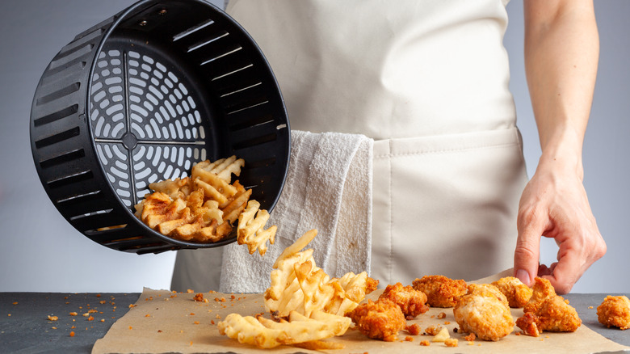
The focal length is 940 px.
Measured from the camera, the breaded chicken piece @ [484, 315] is 83.2 centimetres away.
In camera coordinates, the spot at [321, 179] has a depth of 108.4 centimetres.
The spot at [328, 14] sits 109.2 centimetres from the camera.
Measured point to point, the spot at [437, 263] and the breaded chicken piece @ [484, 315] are 27.9 centimetres apart.
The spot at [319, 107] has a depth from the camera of 111.1 centimetres.
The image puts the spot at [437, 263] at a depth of 111.0 centimetres.
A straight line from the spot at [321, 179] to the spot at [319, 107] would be 8.9 centimetres long.
